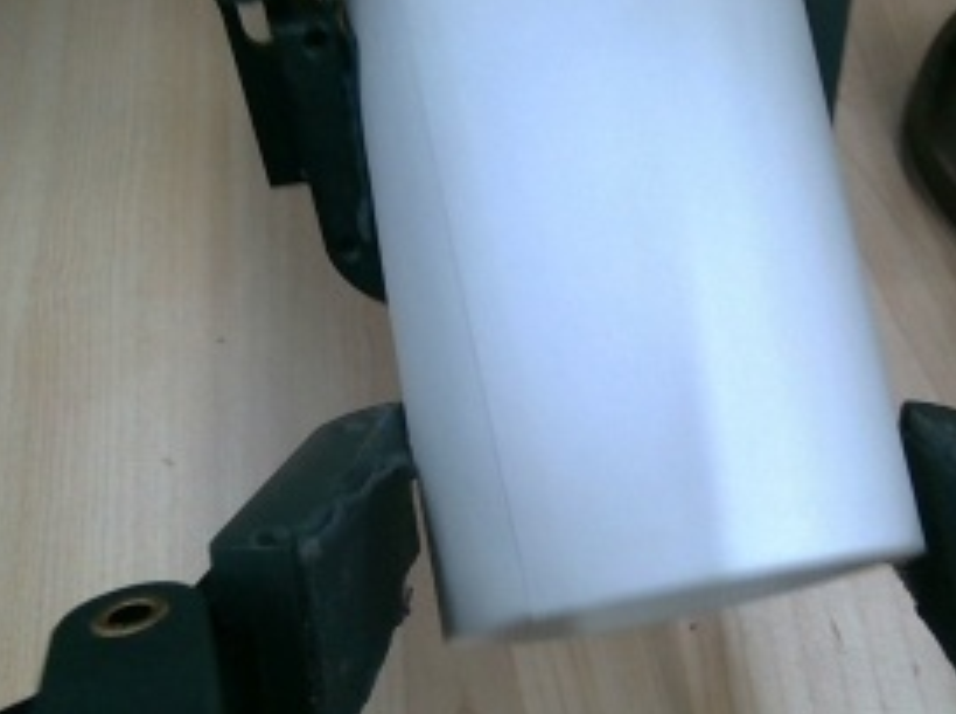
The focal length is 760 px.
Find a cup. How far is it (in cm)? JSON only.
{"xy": [635, 309], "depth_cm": 7.3}
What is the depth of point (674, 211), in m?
0.074
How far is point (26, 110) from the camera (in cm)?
23.1
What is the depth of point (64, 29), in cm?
24.3
